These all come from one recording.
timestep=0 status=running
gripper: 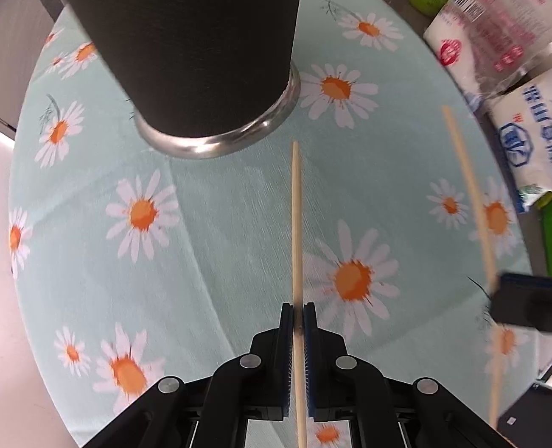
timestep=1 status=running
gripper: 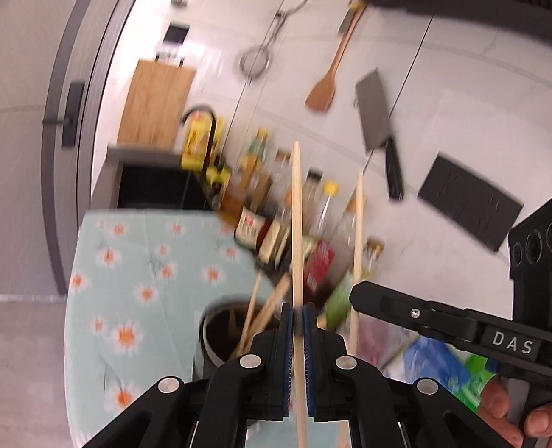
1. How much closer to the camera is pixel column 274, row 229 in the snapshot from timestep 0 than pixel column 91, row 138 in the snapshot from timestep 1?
0.711 meters
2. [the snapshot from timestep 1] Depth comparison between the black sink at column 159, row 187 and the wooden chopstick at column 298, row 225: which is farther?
the black sink
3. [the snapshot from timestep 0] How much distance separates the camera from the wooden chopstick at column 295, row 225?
0.149 meters
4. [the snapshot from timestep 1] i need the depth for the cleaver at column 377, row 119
0.472 meters
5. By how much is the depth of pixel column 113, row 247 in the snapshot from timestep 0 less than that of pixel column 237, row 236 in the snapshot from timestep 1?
0.531 meters
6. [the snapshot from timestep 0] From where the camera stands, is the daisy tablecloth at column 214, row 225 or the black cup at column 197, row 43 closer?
the black cup
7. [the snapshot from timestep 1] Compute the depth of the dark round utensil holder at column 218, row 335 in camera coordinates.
0.254 meters
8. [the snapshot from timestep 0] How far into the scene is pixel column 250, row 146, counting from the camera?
0.157 meters
